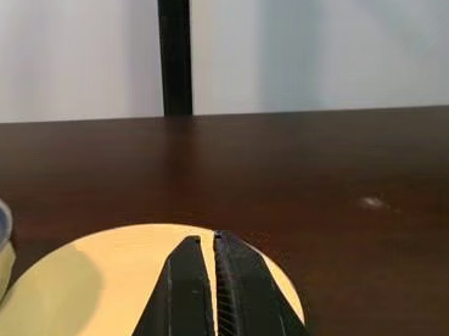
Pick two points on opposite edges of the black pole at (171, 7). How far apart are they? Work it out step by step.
Physical size ≈ 4.7 cm
Edges: (158, 8), (188, 7)
Size in pixels = √((188 - 158)² + (8 - 7)²) = 30 px
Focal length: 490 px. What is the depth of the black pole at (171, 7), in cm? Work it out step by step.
Distance = focal length · physical size / size in pixels = 490 · 4.7 / 30 = 76.8 cm
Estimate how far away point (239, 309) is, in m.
0.080
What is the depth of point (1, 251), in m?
0.313
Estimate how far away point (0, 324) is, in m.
0.328
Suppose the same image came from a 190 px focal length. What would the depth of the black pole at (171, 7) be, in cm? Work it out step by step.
Distance = focal length · physical size / size in pixels = 190 · 4.7 / 30 = 29.8 cm
